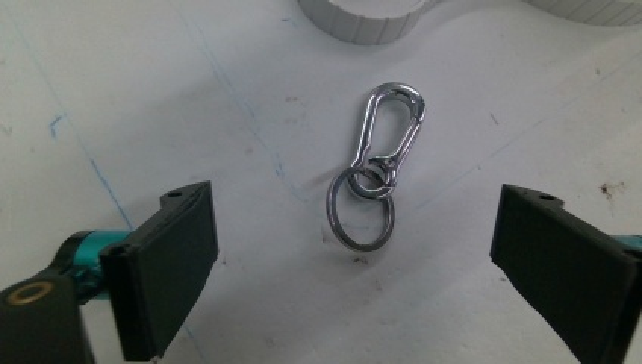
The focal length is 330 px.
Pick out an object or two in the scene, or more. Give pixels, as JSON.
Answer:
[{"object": "silver carabiner keyring", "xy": [376, 163]}]

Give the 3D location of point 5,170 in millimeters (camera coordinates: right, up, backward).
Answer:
(-104, 4, -107)

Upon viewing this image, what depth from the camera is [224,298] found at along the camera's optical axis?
0.110m

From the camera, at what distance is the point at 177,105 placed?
121 millimetres

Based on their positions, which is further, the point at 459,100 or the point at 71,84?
the point at 459,100

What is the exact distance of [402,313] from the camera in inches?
4.64

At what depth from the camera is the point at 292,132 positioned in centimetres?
12.6

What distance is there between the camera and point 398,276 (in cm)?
12.0

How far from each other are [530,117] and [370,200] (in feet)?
0.279

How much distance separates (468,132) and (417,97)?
0.026 meters

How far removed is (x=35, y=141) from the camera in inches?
4.35

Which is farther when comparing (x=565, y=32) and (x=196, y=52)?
(x=565, y=32)

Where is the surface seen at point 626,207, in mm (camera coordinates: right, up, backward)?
(133, -11, -143)

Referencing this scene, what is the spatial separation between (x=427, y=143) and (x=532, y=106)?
5.5 cm

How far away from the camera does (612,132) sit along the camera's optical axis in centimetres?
15.0

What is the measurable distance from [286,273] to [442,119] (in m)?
0.089

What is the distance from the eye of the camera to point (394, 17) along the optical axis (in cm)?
12.9

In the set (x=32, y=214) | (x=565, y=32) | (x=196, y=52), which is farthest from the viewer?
(x=565, y=32)
